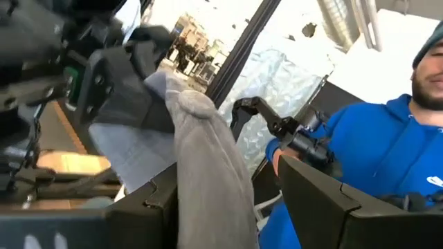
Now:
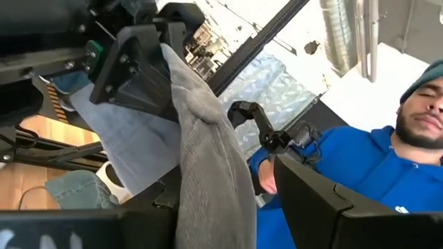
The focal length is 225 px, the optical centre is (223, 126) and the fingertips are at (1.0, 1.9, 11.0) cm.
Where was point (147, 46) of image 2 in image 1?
[119, 67]
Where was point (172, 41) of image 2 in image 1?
[143, 60]
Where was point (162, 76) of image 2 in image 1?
[136, 91]
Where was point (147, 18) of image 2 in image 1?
[117, 42]
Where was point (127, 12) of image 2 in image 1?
[96, 39]
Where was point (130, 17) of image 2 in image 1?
[101, 43]
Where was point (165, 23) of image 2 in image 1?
[134, 44]
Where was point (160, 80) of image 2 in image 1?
[134, 95]
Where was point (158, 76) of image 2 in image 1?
[132, 92]
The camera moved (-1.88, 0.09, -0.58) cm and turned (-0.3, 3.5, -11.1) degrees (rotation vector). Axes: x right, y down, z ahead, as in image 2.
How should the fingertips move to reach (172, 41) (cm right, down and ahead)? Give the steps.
Same point in image 1: (143, 60)
Lens distortion: small
Without the rotation = (143, 60) rotated by (0.3, -3.5, 11.1) degrees = (142, 41)
Parallax in x = 142 - 172 = -30 px
Pixels from centre = 142 - 223 = -81 px
Depth = (focal length × move right - pixels from centre × move ahead) / parallax = (225 × (-1.88) - (-81) × (-0.58)) / (-30) = (-423 - 46.98) / (-30) = -469.98 / (-30) = 15.7 cm
Right of the camera = (x - centre x) × depth / focal length = (172 - 223) × 15.7 / 225 = -3.6 cm
Down from the camera = (y - centre y) × depth / focal length = (41 - 126) × 15.7 / 225 = -5.9 cm
Offset = (right, down, depth) - fingertips = (-3.6, -5.9, 15.7) - (1.0, 1.9, 11.0) = (-4.6, -7.8, 4.7) cm
If I closed now, would that point be between the fingertips? no
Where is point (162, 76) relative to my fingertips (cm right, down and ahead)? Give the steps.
Same point in image 1: (136, 91)
Lens distortion: small
Without the rotation = (136, 91) rotated by (0.3, -3.5, 11.1) degrees = (129, 71)
Parallax in x = 129 - 162 = -33 px
Pixels from centre = 129 - 223 = -94 px
Depth = (focal length × move right - pixels from centre × move ahead) / parallax = (225 × (-1.88) - (-94) × (-0.58)) / (-33) = (-423 - 54.52) / (-33) = -477.52 / (-33) = 14.5 cm
Right of the camera = (x - centre x) × depth / focal length = (162 - 223) × 14.5 / 225 = -3.9 cm
Down from the camera = (y - centre y) × depth / focal length = (76 - 126) × 14.5 / 225 = -3.2 cm
Offset = (right, down, depth) - fingertips = (-3.9, -3.2, 14.5) - (1.0, 1.9, 11.0) = (-4.9, -5.1, 3.5) cm
If I closed now, would that point be between the fingertips? no
